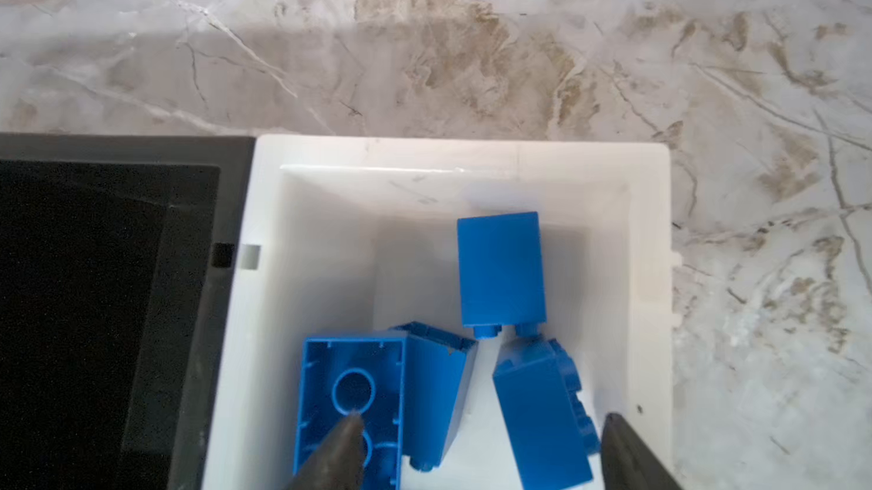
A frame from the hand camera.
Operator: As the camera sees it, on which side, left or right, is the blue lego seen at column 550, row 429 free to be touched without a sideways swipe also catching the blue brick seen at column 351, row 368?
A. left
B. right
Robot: B
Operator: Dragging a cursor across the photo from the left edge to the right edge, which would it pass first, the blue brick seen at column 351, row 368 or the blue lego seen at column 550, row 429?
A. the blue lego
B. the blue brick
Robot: B
